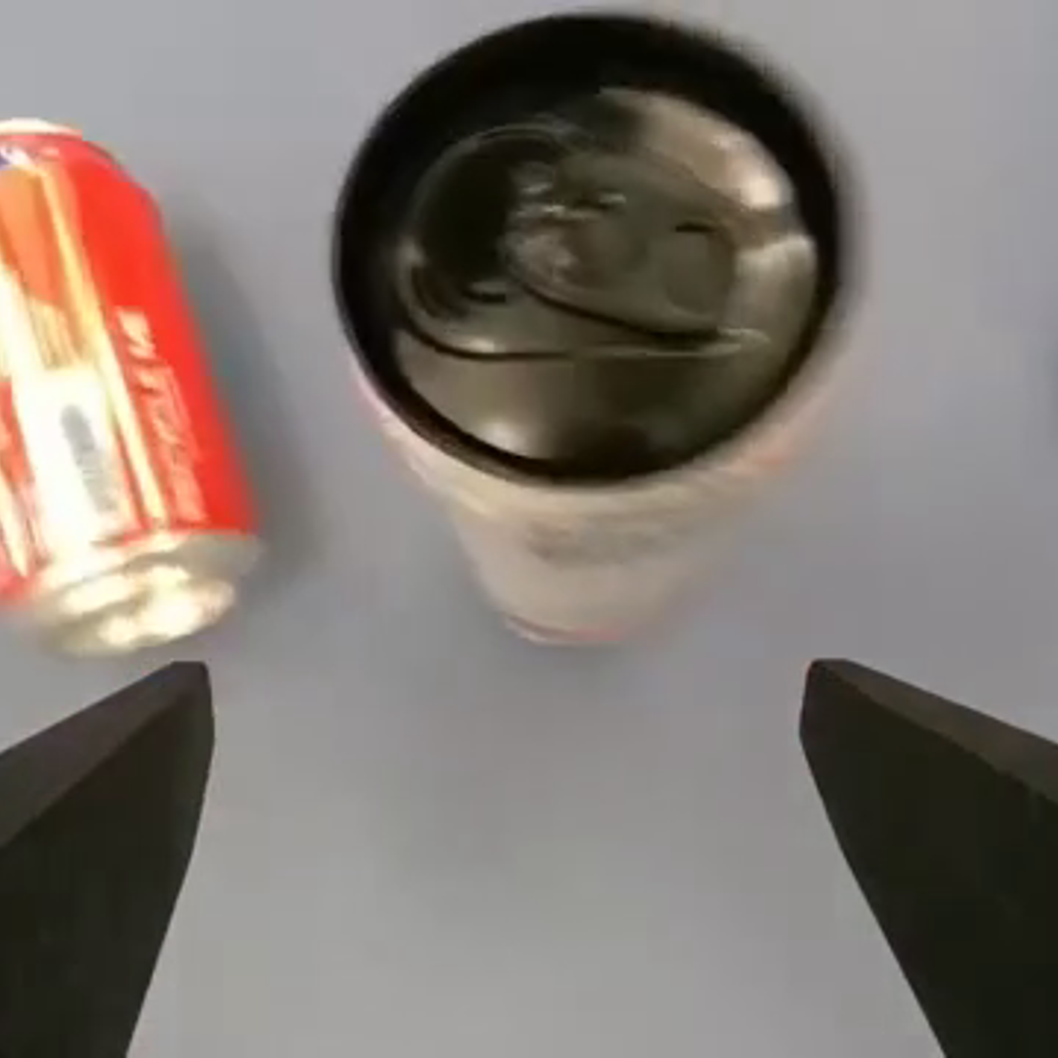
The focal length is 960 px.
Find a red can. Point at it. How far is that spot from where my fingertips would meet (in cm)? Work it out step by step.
Where the fingertips would meet: pixel (508, 703), depth ≈ 11.0 cm
Red can: pixel (107, 509), depth ≈ 19.9 cm
Forward = object depth - fingertip depth = 19.9 - 11.0 = 8.9 cm
Right of the fingertips ≈ -7.6 cm
Down from the fingertips ≈ -2.5 cm
Distance = sqrt(forward^2 + right^2 + down^2) = sqrt(8.9^2 + (-7.6)^2 + (-2.5)^2) = 12.0 cm
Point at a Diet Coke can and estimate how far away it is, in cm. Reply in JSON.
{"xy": [592, 239], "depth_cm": 11.0}
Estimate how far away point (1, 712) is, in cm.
25.1
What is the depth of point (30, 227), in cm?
21.0
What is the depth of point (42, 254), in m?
0.209
